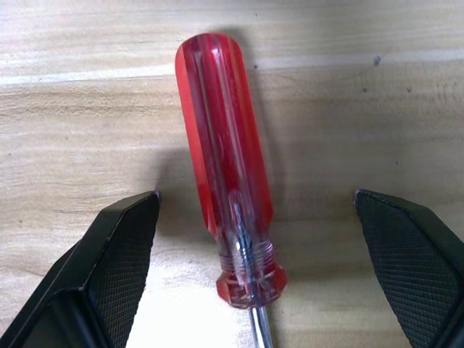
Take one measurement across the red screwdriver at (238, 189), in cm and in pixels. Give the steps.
Real size ≈ 2.3 cm
Endpoints: (199, 197), (268, 184)
Apparent size = √((268 - 199)² + (197 - 184)²) = 70 px
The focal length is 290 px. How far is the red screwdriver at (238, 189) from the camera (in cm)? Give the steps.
Depth = focal length × real size / apparent size = 290 × 2.3 / 70 = 9.5 cm
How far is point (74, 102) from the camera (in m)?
0.112
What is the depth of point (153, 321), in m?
0.106
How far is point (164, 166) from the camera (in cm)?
10.7
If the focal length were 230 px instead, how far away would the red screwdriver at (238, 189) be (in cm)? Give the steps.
Depth = focal length × real size / apparent size = 230 × 2.3 / 70 = 7.6 cm
